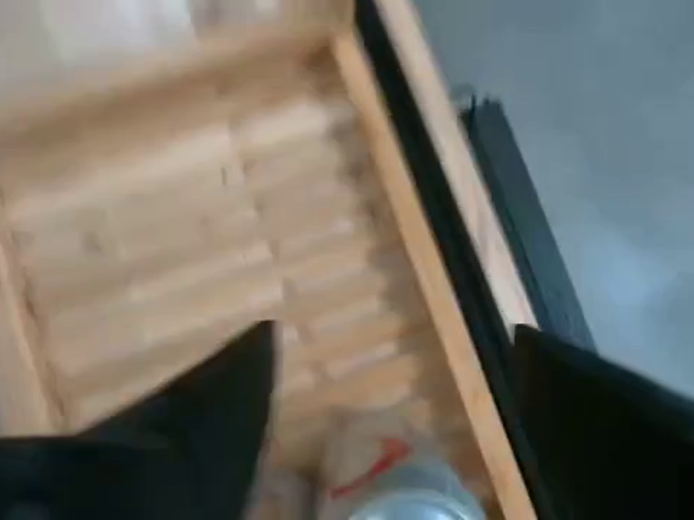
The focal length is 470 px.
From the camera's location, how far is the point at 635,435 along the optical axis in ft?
0.209

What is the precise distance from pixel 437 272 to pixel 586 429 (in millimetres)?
198

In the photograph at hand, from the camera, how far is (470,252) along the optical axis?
0.276 metres

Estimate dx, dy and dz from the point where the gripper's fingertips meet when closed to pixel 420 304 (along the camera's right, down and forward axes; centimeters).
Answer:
(3.0, 0.8, 17.4)

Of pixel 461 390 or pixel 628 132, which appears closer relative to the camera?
pixel 461 390

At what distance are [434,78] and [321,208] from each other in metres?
0.108

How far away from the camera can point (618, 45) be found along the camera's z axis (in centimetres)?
120.4

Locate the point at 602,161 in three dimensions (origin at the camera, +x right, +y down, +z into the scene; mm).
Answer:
(652, -253, 1168)

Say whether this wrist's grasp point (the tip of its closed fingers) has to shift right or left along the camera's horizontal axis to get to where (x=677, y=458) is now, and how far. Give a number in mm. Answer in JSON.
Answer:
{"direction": "right", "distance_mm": 27}

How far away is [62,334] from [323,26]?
240 millimetres

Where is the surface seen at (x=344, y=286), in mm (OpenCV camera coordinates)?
(-1, 16, 285)

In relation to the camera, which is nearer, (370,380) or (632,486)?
(632,486)

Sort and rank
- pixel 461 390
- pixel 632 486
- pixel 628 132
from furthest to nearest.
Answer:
pixel 628 132, pixel 461 390, pixel 632 486

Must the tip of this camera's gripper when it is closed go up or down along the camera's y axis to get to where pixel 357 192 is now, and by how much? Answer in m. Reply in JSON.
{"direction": "up", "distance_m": 0.060}

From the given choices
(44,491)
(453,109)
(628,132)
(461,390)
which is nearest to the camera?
(44,491)

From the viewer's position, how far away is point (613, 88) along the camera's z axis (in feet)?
3.906

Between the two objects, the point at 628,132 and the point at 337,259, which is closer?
the point at 337,259

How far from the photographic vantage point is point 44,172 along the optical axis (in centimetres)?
28.9

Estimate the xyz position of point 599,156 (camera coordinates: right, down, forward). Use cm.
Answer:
(64.5, -26.4, 117.0)

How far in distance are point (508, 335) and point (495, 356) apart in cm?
1.4

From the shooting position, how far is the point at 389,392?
10.97 inches

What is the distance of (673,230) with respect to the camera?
3.774 ft

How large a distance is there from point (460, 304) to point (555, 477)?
0.622ft

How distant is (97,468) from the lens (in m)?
0.043

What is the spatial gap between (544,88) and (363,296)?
1.133 m

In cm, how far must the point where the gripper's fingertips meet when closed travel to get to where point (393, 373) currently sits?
17.8

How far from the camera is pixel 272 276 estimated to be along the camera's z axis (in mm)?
286
